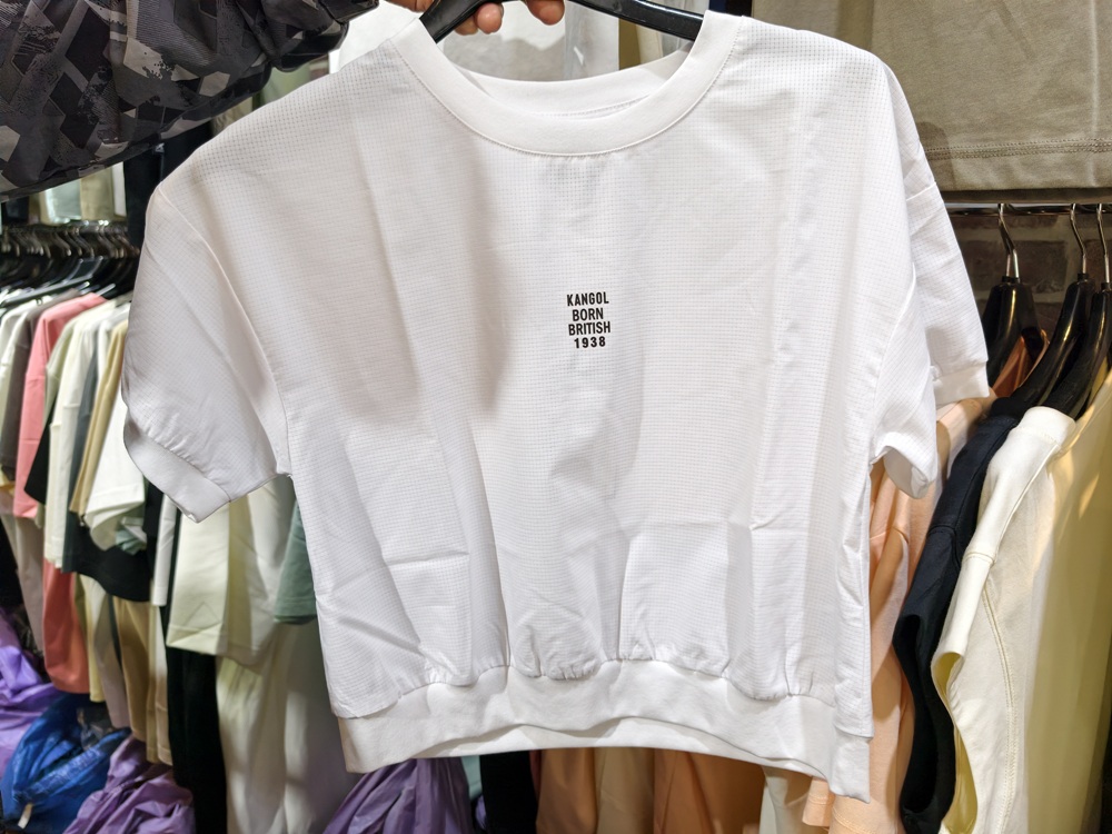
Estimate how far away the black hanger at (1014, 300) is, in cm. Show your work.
Opposite edges: (1000, 204), (1018, 386)
Actual size ≈ 19.7 cm
Apparent size = √((1018 - 1000)² + (386 - 204)²) = 183 px
Focal length ≈ 770 px
Distance = focal length · actual size / apparent size = 770 · 19.7 / 183 = 82.9 cm
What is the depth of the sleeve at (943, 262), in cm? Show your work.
Opposite edges: (892, 76), (943, 406)
Actual size ≈ 24.3 cm
Apparent size = √((943 - 892)² + (406 - 76)²) = 334 px
Distance = focal length · actual size / apparent size = 770 · 24.3 / 334 = 56.0 cm
